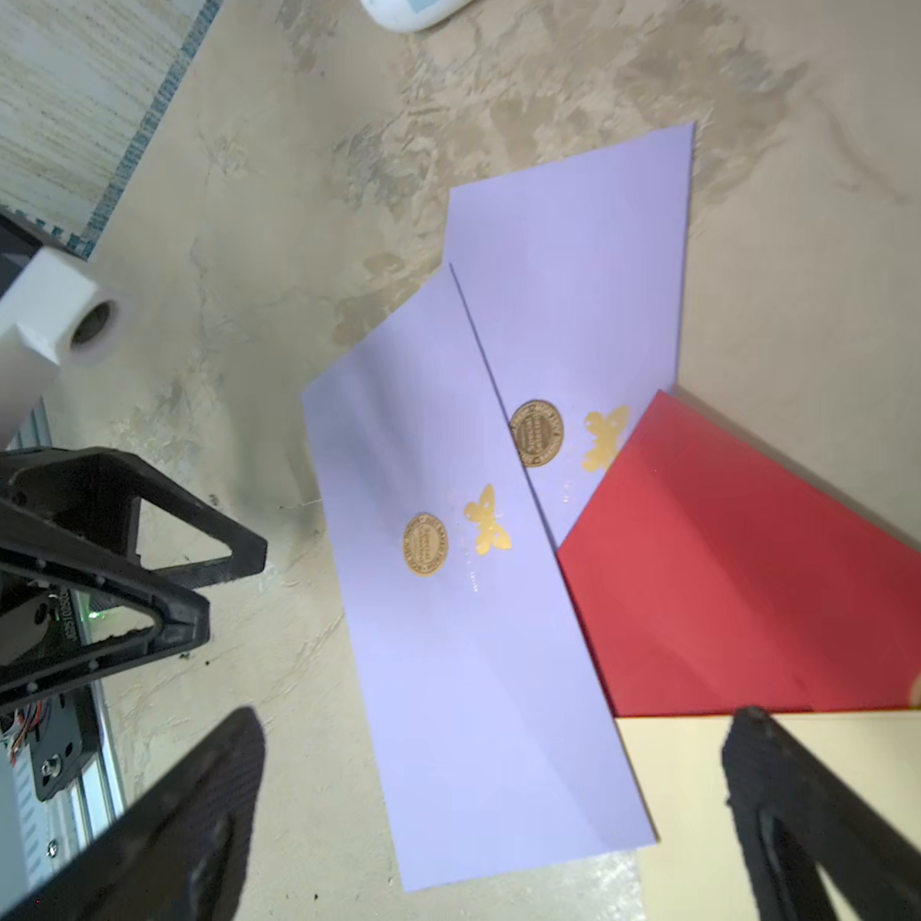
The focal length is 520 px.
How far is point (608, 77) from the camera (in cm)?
21.2
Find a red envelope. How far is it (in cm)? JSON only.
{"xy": [744, 596], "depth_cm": 16.0}
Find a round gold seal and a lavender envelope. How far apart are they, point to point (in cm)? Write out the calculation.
Round gold seal: pixel (535, 420), depth ~ 20.6 cm
Lavender envelope: pixel (504, 769), depth ~ 19.3 cm
Gap across the image ~ 12.3 cm
Depth gap = 20.6 - 19.3 = 1.3 cm
Distance = sqrt(gap across the image**2 + depth gap**2) = sqrt(12.3**2 + 1.3**2) = 12.4 cm
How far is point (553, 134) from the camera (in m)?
0.222
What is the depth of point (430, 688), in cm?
21.4
